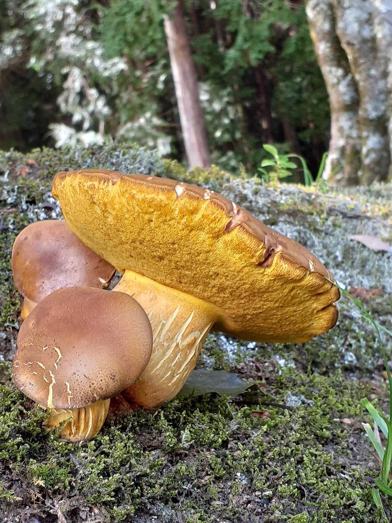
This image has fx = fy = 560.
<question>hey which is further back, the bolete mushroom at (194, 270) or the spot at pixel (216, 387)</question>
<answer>The spot at pixel (216, 387)</answer>
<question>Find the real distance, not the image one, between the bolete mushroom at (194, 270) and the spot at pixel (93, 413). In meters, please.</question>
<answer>0.065m</answer>
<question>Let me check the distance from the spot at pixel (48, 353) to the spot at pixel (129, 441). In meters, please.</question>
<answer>0.047m</answer>
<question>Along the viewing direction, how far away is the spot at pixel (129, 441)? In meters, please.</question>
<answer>0.210m</answer>
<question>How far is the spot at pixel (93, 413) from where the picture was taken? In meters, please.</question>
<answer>0.206m</answer>
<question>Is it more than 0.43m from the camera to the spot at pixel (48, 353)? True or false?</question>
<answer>False</answer>
